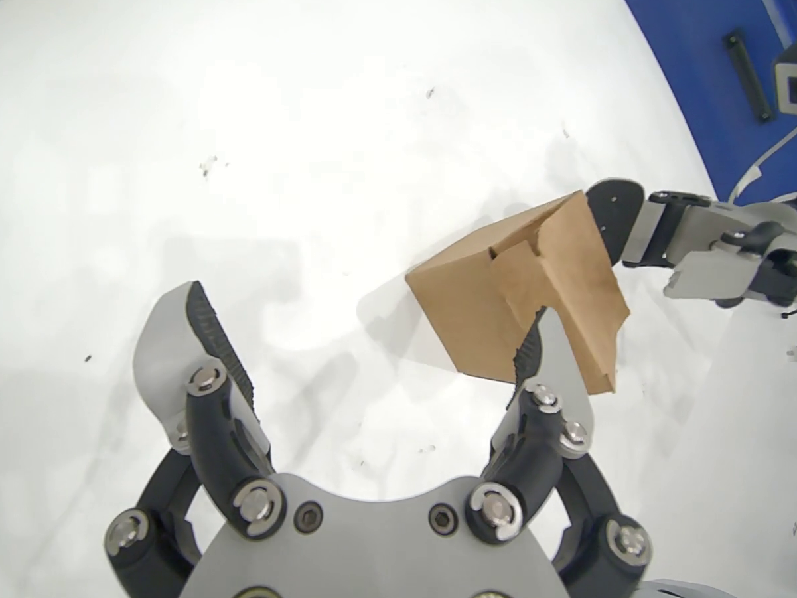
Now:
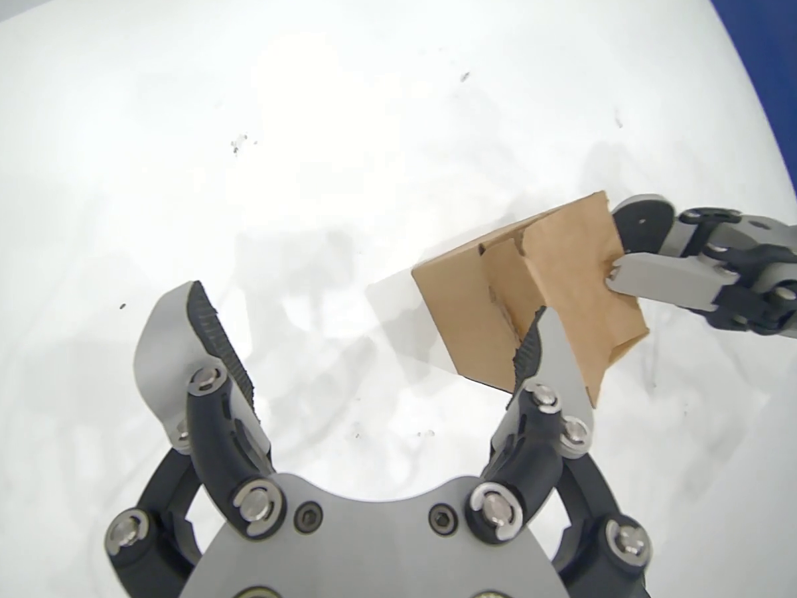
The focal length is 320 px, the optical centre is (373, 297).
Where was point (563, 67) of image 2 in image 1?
[519, 73]
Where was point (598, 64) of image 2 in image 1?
[548, 69]
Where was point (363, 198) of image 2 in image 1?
[345, 203]
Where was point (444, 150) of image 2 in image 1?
[419, 153]
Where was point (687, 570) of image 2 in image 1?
[662, 530]
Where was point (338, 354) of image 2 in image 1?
[334, 365]
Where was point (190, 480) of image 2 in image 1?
on the gripper
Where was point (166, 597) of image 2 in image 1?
on the gripper
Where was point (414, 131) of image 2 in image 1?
[389, 136]
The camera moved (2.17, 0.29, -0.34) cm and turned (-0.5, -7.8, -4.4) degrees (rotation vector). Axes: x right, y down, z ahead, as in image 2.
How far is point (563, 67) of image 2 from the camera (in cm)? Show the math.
Match in image 1: (519, 73)
Lens distortion: too large to triangulate
Estimated depth ≈ 26.5 cm
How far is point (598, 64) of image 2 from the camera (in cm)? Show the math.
Match in image 1: (548, 69)
Lens distortion: too large to triangulate
Estimated depth ≈ 27.6 cm
